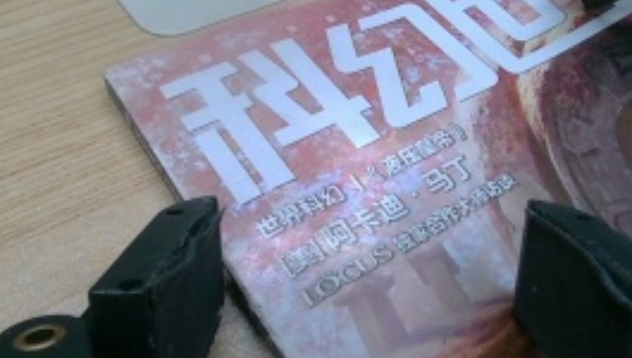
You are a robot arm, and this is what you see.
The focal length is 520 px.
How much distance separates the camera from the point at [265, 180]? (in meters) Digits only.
0.116

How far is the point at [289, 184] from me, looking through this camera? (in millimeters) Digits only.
116

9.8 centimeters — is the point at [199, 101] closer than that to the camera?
Nope

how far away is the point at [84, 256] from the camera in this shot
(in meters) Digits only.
0.107

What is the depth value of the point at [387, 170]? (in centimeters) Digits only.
12.1

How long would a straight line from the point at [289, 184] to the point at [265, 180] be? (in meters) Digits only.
0.005

